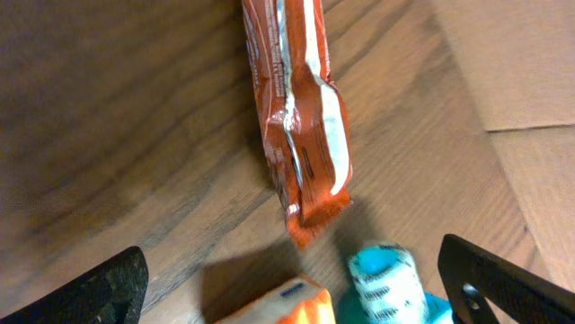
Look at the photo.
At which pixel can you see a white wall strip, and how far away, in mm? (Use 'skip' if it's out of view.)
skip
